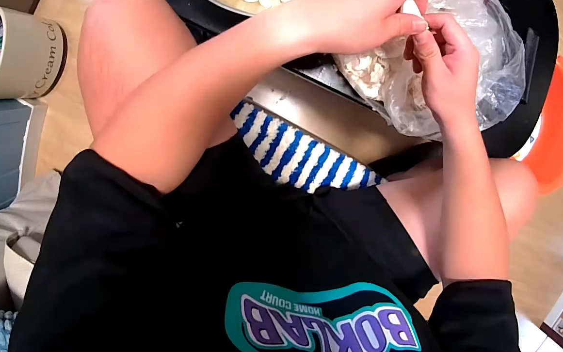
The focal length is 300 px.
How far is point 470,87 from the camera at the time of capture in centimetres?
24.1

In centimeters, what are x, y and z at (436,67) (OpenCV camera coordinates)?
(14.6, -10.4, 24.2)

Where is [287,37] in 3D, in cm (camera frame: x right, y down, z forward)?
(0.3, -9.9, 19.9)

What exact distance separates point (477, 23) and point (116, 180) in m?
0.399

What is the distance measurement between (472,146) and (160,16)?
1.171 feet

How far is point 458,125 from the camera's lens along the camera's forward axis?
261 mm

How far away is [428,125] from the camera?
1.127ft

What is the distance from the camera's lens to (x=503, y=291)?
277 mm

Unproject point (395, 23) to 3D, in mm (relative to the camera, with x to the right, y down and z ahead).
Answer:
(96, -133, 220)

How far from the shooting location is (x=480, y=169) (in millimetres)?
276

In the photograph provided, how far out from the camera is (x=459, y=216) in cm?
29.5

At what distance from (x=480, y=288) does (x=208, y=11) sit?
1.620ft

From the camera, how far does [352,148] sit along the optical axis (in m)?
0.835

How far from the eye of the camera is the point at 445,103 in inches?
10.06

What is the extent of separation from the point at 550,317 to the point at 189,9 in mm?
2276

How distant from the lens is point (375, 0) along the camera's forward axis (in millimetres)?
192
